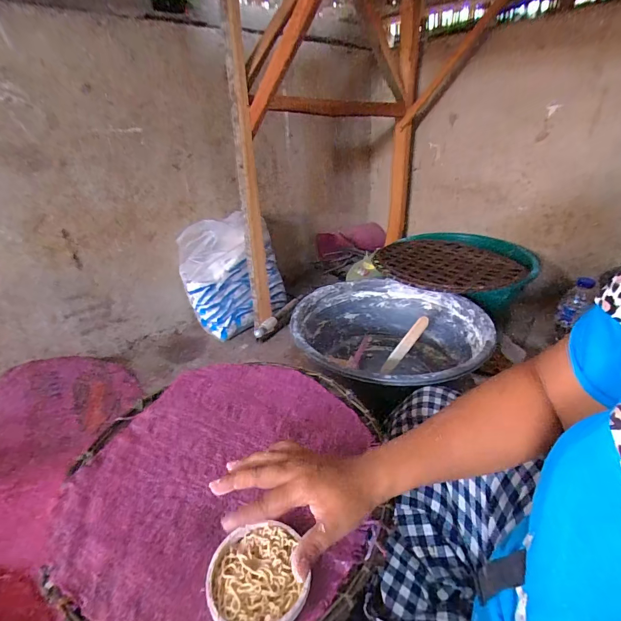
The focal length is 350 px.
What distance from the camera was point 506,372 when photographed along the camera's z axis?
37.1cm

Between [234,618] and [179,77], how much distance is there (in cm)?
97.9

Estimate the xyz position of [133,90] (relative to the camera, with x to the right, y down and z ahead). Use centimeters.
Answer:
(-38.9, -48.5, 77.3)

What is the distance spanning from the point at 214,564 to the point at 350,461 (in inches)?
5.87

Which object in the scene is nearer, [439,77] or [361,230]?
[439,77]

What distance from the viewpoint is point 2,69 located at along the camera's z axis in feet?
1.99

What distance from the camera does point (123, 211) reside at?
2.755 feet

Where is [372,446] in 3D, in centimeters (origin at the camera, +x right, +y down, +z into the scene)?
(7.5, 16.5, 42.4)

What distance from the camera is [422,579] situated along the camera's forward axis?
0.40m

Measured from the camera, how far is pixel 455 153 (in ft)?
3.88

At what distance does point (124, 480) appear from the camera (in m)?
0.39

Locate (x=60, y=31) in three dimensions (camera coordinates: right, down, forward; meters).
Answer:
(-0.466, -0.521, 0.655)

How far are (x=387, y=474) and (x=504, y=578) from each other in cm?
11.7

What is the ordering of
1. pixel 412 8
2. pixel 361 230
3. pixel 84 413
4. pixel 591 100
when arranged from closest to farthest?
pixel 84 413 → pixel 591 100 → pixel 412 8 → pixel 361 230

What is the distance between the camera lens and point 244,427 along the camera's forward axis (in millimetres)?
456

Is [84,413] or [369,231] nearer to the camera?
[84,413]

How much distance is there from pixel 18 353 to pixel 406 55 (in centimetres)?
149.8

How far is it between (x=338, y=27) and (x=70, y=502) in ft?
4.74

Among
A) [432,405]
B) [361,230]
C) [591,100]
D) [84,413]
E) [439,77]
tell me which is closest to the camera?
[432,405]

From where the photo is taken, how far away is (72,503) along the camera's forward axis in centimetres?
35.8

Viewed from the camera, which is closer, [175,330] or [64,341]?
[64,341]

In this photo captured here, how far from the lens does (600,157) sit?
91.7 cm

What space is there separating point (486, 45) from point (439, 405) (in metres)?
1.06
